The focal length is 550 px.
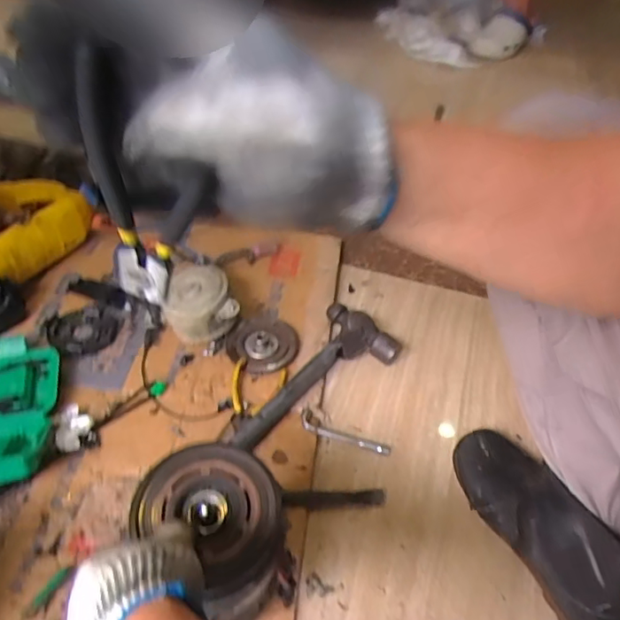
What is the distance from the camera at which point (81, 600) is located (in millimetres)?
322

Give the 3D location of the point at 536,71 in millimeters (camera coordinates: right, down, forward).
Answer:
(683, -720, 1647)

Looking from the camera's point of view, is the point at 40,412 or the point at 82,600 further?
the point at 40,412

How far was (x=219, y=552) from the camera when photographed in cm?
40.7

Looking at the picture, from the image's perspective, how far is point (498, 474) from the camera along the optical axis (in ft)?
1.964

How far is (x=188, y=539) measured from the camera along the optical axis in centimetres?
36.2

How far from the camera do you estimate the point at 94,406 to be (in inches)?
27.83

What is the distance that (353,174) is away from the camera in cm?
22.3

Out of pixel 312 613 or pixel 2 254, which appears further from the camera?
pixel 2 254

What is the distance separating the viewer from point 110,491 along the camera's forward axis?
2.055 ft

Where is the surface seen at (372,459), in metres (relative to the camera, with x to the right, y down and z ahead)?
(0.078, 0.185, 0.679)

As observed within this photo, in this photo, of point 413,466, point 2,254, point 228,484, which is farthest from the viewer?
point 2,254

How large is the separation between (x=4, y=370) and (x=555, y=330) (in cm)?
65.0

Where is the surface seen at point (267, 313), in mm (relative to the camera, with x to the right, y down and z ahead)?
(-65, 6, 846)

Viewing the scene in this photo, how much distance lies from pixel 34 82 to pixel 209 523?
0.328 meters

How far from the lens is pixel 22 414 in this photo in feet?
2.156

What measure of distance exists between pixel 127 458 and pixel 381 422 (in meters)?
0.321

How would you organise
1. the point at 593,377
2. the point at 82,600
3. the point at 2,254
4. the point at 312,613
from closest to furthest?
the point at 82,600 → the point at 593,377 → the point at 312,613 → the point at 2,254

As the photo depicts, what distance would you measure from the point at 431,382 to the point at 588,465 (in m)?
0.322

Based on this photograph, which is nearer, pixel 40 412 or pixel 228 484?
pixel 228 484

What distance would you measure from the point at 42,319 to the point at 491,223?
2.303 feet

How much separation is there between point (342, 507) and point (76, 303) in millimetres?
477

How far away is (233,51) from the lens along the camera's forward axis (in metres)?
0.203
